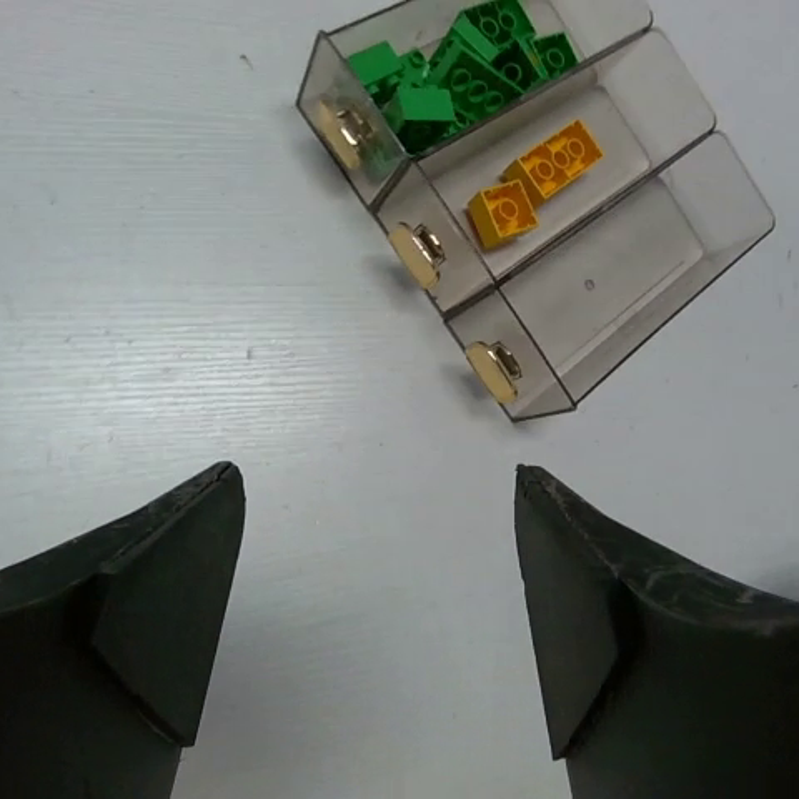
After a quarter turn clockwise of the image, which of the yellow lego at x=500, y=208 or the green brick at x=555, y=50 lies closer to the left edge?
The yellow lego
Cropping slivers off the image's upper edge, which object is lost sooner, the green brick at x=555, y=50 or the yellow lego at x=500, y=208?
The green brick
